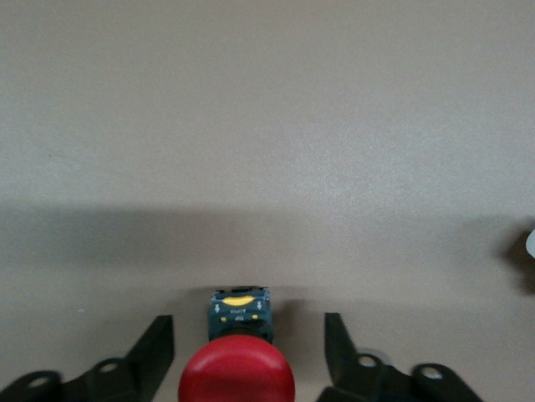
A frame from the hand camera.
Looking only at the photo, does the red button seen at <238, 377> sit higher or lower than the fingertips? lower
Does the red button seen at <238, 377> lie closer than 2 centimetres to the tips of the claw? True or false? false
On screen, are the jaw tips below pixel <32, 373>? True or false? false
